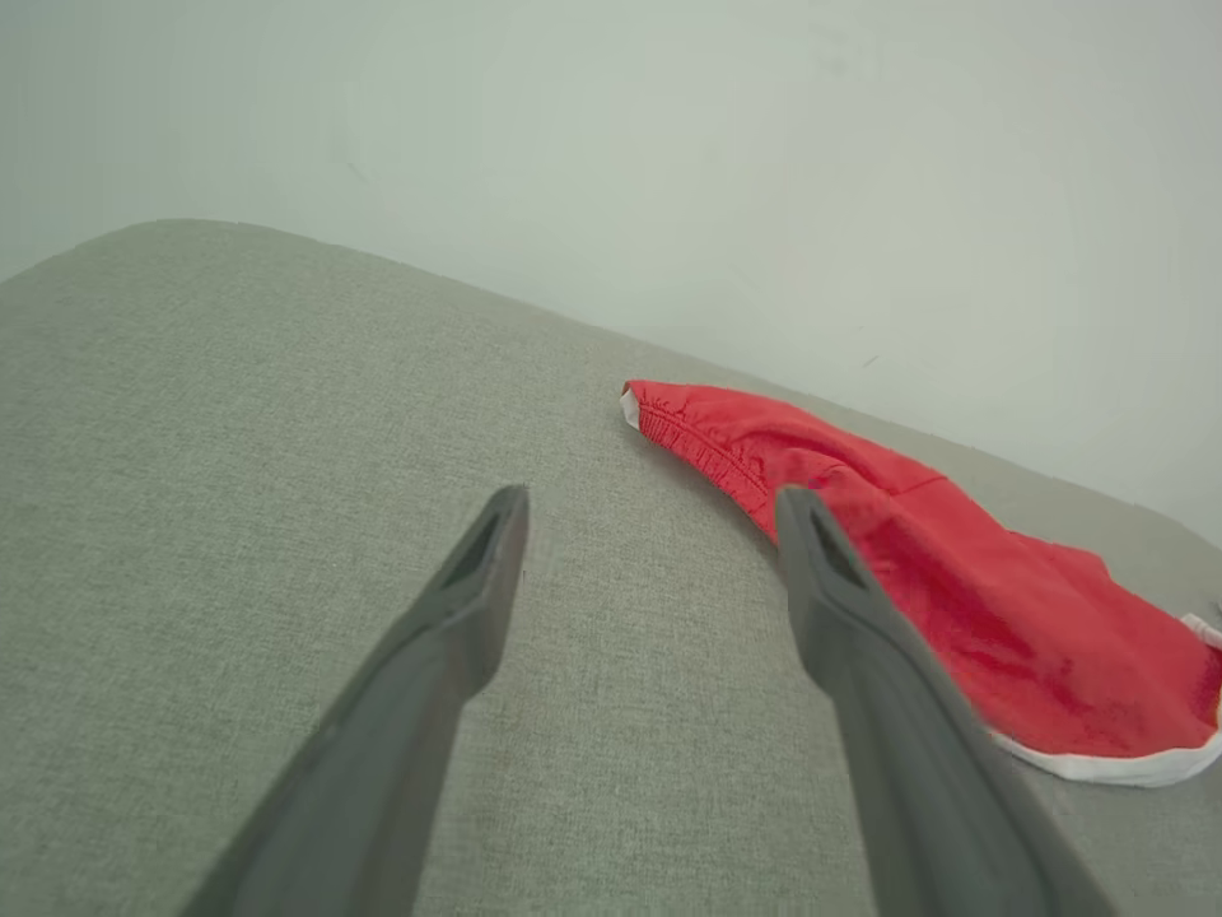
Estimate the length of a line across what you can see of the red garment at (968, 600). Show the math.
Actual span ~ 32.5 cm
Endpoints: (627, 389), (1217, 754)
Apparent span = sqrt((1217 - 627)**2 + (754 - 389)**2) = 694 px
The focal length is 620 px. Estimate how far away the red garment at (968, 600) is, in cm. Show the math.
Depth = focal length * actual span / apparent span = 620 * 32.5 / 694 = 29.0 cm
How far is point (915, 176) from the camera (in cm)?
58.6
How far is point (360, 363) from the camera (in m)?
0.321
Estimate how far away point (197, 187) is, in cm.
56.1
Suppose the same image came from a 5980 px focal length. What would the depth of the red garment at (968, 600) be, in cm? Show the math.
Depth = focal length * actual span / apparent span = 5980 * 32.5 / 694 = 280.0 cm
